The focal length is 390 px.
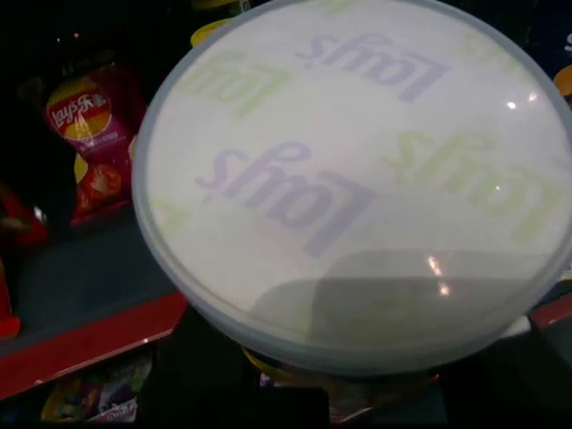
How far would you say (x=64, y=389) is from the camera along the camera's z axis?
31.51 inches

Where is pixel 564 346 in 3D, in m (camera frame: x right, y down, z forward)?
(0.784, 0.371, 1.019)

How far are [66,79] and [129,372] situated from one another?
0.578 m

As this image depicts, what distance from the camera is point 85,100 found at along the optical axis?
1.588 ft

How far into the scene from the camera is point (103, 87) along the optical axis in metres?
0.499

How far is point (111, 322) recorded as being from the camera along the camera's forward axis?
1.282ft

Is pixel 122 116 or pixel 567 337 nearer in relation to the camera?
pixel 122 116

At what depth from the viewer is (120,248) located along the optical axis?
46.7cm

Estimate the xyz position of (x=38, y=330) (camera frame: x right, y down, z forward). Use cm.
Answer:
(-24.7, 11.7, 40.2)

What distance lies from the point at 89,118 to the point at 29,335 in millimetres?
251

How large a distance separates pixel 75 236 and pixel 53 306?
11.3 cm

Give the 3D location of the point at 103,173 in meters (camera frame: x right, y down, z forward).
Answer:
(-0.225, -0.050, 0.496)

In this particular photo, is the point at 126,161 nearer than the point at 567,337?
Yes

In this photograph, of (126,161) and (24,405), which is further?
(24,405)

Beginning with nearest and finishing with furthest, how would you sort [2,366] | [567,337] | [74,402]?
[2,366]
[74,402]
[567,337]

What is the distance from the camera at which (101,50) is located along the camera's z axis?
0.518m

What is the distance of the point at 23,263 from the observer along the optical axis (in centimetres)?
48.8

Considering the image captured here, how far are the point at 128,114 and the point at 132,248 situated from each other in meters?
0.177

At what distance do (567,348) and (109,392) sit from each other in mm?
1159

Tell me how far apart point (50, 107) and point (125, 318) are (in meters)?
0.284

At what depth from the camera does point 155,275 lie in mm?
415

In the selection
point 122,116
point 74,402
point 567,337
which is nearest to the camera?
point 122,116

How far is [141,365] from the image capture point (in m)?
0.802
